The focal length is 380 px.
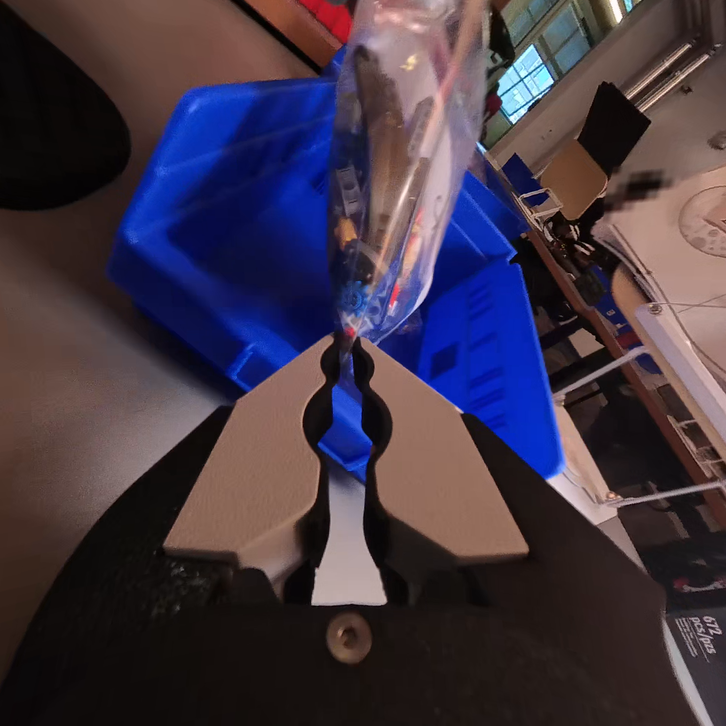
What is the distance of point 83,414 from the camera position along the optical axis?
0.481 ft

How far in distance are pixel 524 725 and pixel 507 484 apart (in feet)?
0.129

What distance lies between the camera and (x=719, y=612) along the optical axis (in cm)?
41.3

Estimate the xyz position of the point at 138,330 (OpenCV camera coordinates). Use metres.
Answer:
(-0.109, -0.015, 0.180)

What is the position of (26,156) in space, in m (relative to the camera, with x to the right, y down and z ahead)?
(-0.151, -0.091, 0.167)

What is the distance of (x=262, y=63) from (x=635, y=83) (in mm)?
5561

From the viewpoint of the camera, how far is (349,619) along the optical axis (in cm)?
5.1

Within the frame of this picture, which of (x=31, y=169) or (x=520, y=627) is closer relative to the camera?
(x=520, y=627)

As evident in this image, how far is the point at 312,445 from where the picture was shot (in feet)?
0.314

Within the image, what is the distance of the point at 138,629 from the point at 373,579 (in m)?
0.172

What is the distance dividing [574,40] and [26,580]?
695.9cm

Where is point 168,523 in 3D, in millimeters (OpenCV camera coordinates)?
(-35, 29, 66)

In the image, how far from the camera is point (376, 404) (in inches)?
3.91

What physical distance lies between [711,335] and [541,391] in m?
0.270

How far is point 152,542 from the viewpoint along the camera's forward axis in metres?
0.063

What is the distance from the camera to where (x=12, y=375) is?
13.7 centimetres

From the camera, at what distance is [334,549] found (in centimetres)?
19.2

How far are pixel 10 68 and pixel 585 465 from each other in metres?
0.636

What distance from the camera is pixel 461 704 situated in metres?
0.043
